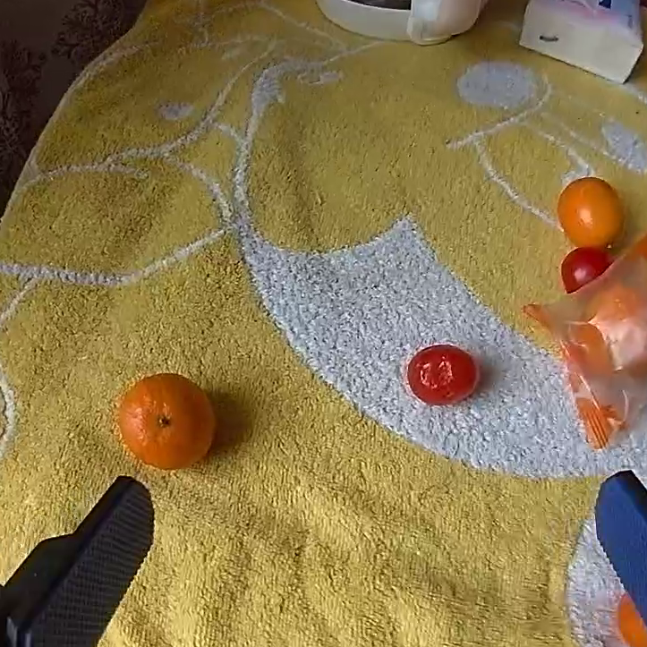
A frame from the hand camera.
(1) Sliding the red tomato @ (443, 374) straight sideways in the image until it meets the tissue pack, which direction would it travel: left or right?
Solution: right
(2) If the tissue pack were shoved straight toward the red tomato @ (443, 374), which way would it slide in the camera's view, right or left?
Solution: left
(3) Sorting detections by x descending, would the mandarin @ (166, 419) come before or after an object sitting exactly at the image centre?
Solution: after
(4) If both were the same real size, which would look bigger in the photo: the tissue pack or the red tomato @ (443, 374)?
Solution: the red tomato
